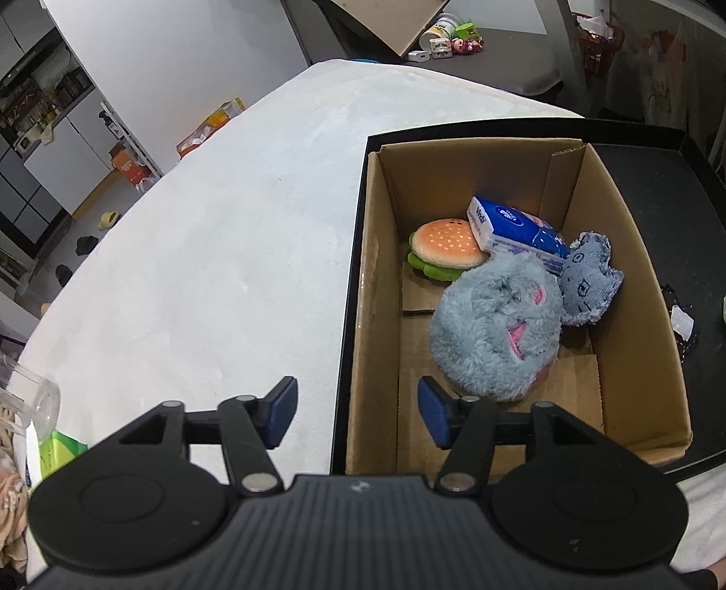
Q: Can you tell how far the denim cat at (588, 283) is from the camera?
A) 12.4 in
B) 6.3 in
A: B
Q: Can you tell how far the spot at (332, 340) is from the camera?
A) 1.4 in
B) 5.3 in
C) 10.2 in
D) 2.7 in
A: C
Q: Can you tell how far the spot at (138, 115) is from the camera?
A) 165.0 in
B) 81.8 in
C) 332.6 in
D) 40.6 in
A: D
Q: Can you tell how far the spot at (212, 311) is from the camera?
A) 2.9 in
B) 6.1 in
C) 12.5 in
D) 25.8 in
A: C
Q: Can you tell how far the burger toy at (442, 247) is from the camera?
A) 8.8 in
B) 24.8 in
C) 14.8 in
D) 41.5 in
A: A
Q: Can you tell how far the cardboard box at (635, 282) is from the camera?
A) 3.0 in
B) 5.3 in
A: B
